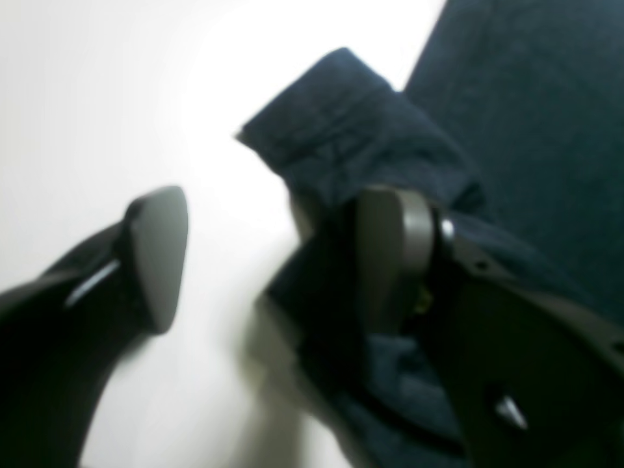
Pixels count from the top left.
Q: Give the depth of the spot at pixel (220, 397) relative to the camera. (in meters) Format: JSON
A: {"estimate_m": 0.111}
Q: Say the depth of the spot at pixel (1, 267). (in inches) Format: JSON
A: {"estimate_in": 3.6}
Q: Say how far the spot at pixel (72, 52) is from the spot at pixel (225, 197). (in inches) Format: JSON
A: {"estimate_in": 2.5}
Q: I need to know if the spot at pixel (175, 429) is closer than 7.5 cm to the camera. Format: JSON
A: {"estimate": false}
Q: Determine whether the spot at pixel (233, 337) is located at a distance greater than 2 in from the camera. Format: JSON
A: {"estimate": true}
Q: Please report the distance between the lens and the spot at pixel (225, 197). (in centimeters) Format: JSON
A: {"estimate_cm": 11.3}
